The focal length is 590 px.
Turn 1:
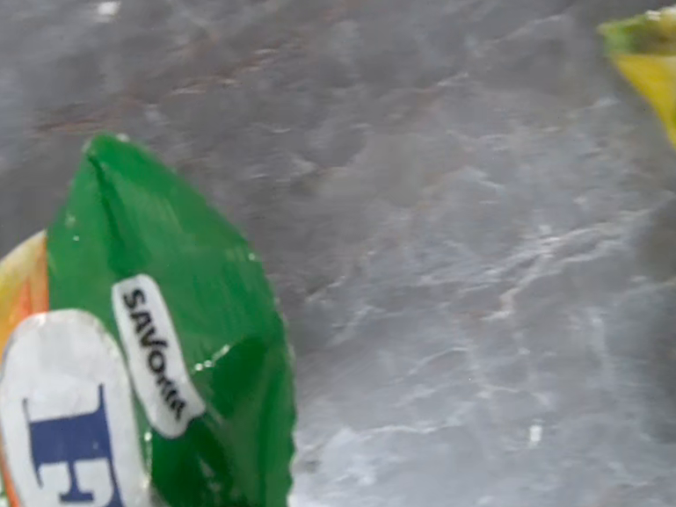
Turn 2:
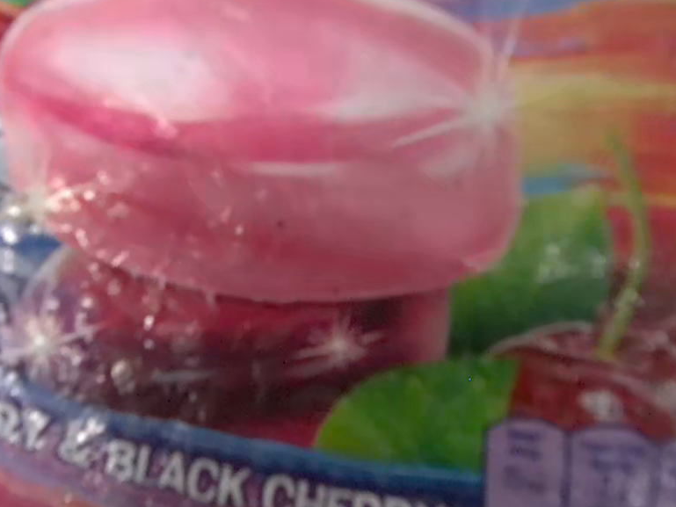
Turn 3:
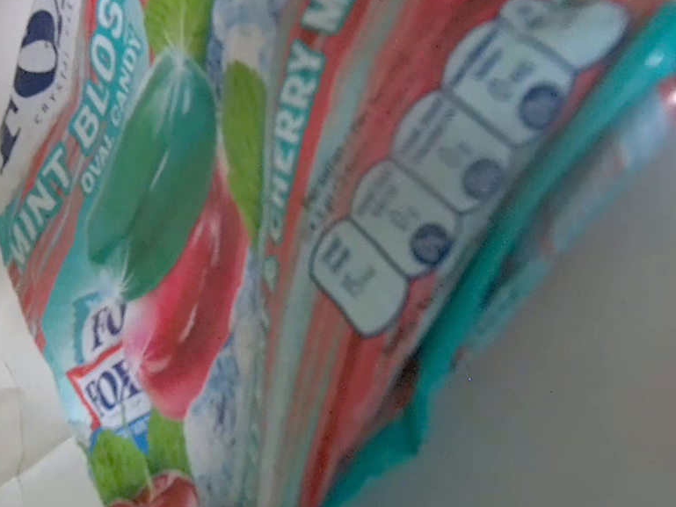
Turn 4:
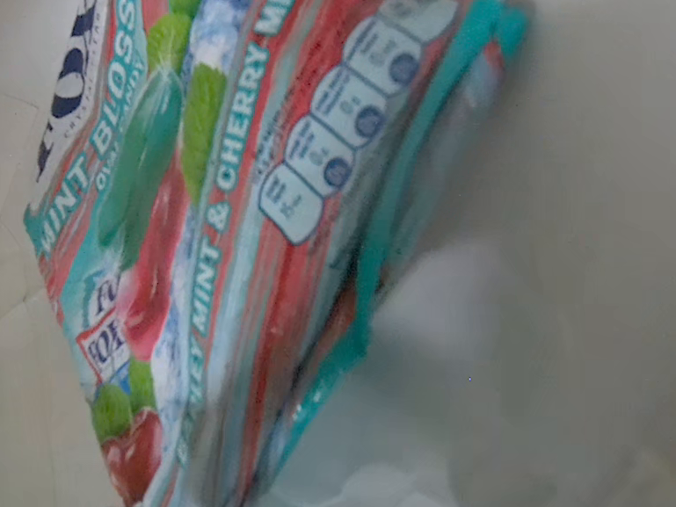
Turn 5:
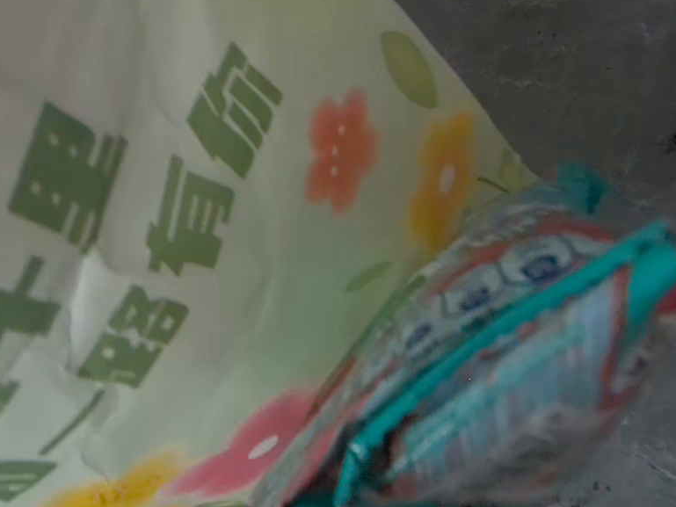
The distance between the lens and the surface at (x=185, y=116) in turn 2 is 0.06 m.
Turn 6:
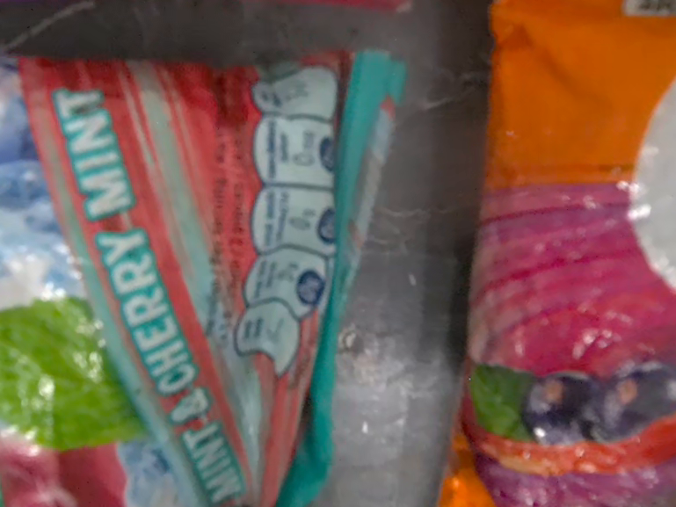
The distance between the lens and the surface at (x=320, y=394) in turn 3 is 0.08 m.
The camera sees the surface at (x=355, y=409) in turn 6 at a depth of 0.12 m.
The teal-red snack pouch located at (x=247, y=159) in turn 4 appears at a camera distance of 0.10 m.
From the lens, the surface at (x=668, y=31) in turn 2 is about 0.06 m away.
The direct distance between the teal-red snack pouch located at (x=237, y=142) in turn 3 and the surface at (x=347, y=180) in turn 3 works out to 0.02 m.
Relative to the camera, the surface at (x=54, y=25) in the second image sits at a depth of 0.06 m.
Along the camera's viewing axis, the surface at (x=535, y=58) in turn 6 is 0.08 m out.
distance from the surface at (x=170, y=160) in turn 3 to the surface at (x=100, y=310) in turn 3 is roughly 0.03 m
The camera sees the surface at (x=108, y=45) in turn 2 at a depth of 0.06 m.
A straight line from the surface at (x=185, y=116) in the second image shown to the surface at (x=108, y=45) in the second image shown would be 0.01 m long.
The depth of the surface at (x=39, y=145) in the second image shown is 0.06 m.
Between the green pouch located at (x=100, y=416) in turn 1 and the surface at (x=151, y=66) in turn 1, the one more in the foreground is the green pouch located at (x=100, y=416) in turn 1.
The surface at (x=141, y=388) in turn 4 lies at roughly 0.11 m from the camera.
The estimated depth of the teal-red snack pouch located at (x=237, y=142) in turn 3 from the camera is 0.09 m.
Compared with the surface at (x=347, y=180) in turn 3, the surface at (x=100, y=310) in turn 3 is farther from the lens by 0.04 m.
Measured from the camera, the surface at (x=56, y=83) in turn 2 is 0.06 m away.
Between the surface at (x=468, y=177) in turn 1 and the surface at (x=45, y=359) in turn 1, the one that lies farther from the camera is the surface at (x=468, y=177) in turn 1.
